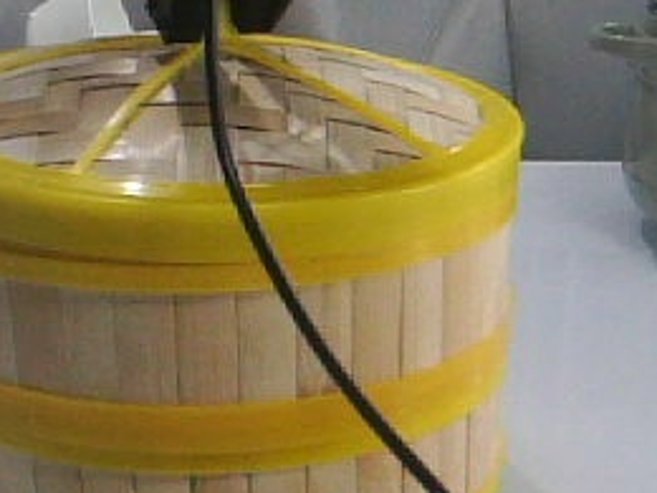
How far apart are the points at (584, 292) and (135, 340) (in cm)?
39.4
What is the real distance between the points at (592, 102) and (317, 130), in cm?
75.9
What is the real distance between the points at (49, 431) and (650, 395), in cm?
30.2
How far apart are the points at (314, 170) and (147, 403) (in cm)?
8.5
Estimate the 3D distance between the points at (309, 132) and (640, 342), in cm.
29.8
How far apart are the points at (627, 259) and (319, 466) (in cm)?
42.3
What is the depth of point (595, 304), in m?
0.68
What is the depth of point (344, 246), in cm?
36.2
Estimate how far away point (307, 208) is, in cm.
35.3
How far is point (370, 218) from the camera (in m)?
0.36
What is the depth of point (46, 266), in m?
0.36
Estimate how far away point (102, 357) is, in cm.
36.8
